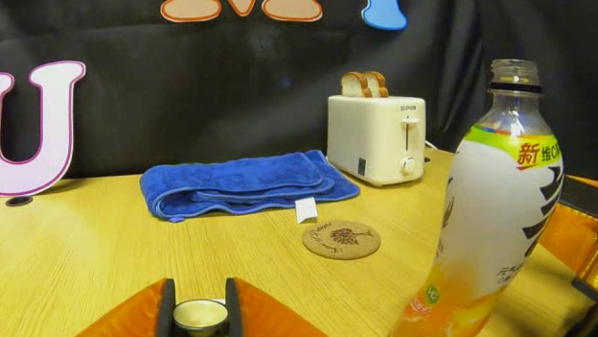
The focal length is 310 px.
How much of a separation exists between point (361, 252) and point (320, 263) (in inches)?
1.85

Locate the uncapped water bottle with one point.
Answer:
(495, 219)

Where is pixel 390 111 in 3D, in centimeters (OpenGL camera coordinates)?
(14.9, 9.6, -46.7)

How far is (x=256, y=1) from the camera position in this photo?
1.719 feet

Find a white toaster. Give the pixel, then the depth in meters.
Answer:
[376, 126], 0.482 meters

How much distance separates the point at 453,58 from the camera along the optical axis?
2.406ft

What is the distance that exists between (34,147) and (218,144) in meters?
0.387

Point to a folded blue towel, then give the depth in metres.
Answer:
[247, 182], 0.476 metres

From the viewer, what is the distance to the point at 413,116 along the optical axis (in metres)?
0.476

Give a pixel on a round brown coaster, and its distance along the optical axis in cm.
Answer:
[341, 241], 33.6 cm

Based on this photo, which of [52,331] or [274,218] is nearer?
[52,331]

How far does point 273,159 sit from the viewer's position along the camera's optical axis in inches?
22.49

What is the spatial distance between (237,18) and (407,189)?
47.3cm

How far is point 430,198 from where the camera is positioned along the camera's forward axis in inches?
18.37

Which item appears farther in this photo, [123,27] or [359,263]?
[123,27]

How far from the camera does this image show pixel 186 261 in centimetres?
28.5

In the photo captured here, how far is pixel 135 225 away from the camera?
35.5 cm

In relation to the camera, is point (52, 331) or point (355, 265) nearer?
point (52, 331)

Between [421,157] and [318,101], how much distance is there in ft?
0.857

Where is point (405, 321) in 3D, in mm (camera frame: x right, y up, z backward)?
(71, -100, -155)

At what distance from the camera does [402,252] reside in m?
0.311
